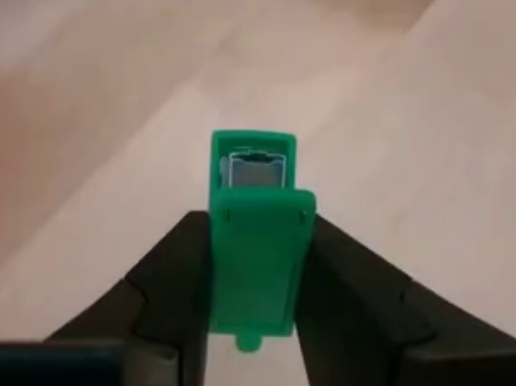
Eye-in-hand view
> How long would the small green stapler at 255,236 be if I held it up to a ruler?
40 mm
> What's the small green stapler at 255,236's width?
16 mm
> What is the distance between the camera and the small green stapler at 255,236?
91 mm
